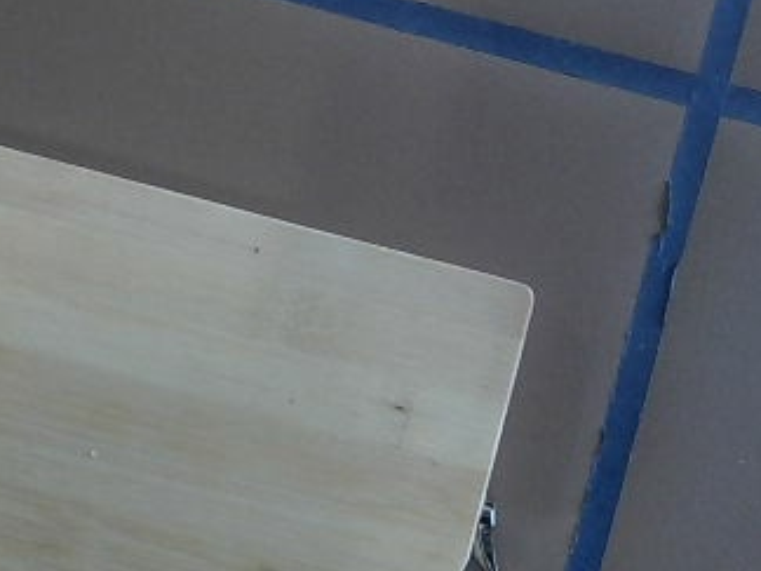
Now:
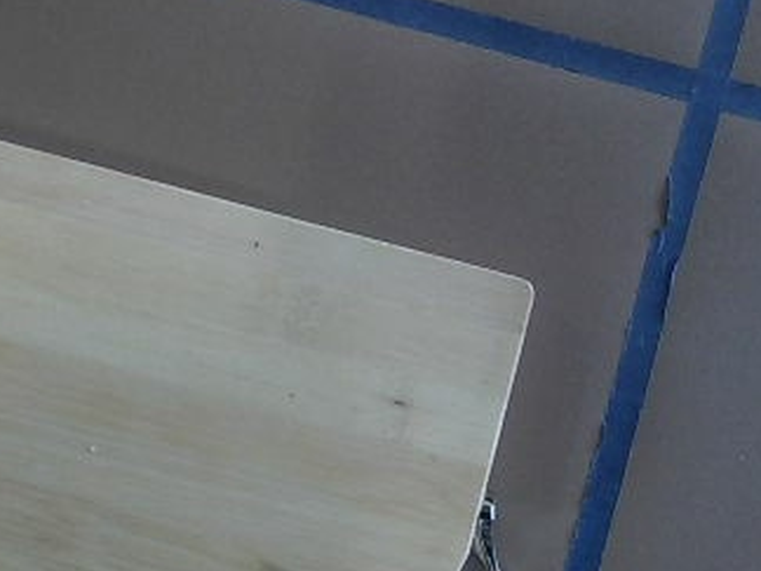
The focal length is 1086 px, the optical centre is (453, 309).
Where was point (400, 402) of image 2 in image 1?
[400, 408]
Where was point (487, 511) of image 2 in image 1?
[487, 516]
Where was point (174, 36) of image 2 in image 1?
[174, 41]
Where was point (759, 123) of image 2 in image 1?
[759, 127]
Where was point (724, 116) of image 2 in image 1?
[723, 120]
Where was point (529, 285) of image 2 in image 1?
[528, 290]
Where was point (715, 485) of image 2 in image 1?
[714, 489]
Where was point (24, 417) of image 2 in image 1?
[24, 422]
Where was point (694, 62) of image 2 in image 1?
[693, 66]
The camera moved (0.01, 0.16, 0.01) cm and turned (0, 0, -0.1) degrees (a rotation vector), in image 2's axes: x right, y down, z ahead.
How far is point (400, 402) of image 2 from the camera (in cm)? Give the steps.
In image 1: (400, 408)
Lens distortion: small
Without the rotation = (400, 408) rotated by (0, 0, 0.1) degrees = (400, 408)
Disparity in y = 408 - 402 = 6 px, too small to triangulate
Estimated depth ≈ 31.5 cm
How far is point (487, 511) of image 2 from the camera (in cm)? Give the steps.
In image 1: (487, 516)
Lens distortion: small
Without the rotation = (487, 516) rotated by (0, 0, 0.1) degrees = (487, 516)
Disparity in y = 516 - 511 = 5 px, too small to triangulate
Estimated depth ≈ 32.2 cm
